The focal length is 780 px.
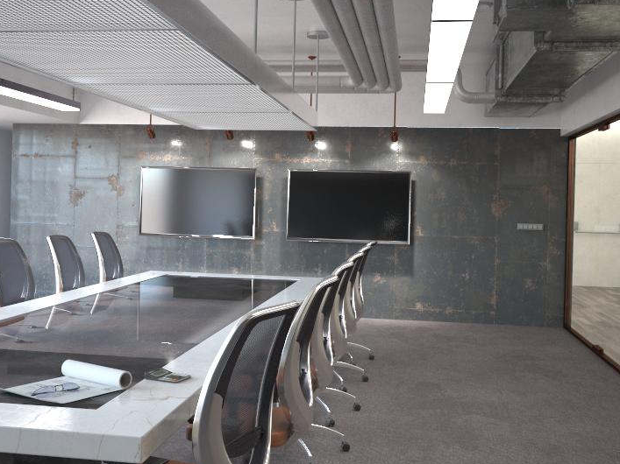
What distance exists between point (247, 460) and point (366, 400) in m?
3.28

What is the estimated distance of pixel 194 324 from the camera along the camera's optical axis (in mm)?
4762

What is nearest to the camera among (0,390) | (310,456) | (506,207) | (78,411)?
(78,411)

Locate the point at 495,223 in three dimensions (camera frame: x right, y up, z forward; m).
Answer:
(2.38, 0.11, 10.10)

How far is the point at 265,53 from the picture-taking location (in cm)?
958

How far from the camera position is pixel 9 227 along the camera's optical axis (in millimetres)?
12619

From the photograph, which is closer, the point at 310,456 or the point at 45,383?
the point at 45,383

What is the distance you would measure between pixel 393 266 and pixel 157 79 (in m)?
5.74

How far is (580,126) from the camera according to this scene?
8782 mm

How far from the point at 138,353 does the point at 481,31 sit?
573 cm

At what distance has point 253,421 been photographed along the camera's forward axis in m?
2.93

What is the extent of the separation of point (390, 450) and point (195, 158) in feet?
21.5

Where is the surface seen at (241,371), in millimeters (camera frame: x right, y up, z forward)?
(-242, -493, 2758)

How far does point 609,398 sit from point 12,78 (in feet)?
23.5

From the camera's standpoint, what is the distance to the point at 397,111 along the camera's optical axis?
402 inches

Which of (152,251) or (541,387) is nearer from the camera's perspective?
(541,387)

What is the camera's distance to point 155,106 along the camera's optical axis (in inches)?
263

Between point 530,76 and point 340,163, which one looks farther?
point 340,163

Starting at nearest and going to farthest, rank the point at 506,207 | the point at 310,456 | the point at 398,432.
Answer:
the point at 310,456 → the point at 398,432 → the point at 506,207

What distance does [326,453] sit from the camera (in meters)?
4.72

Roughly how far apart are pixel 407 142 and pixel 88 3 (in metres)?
7.37

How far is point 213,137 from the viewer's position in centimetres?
1056

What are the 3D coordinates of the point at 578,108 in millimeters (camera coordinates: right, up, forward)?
(3056, 1416, 8900)
